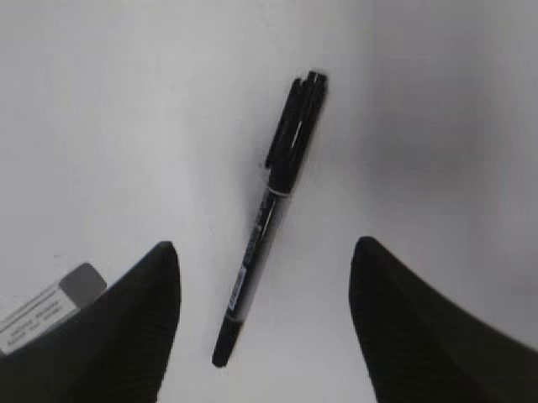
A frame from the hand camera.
**Question:** For a straight-on approach to the white paper sleeve seen at (51, 304), what lateral and vertical repositioning does the gripper need first?
**Answer:** 9.3 cm to the left, 4.8 cm down.

**Question:** Which way should I jog the tool to line it up with the clipped cap seen at (292, 151), left or right?
**Answer:** Right.

**Question:** Would the hand remain short of the clipped cap seen at (292, 151) following a 8 cm forward move along its axis?
**Answer:** No.

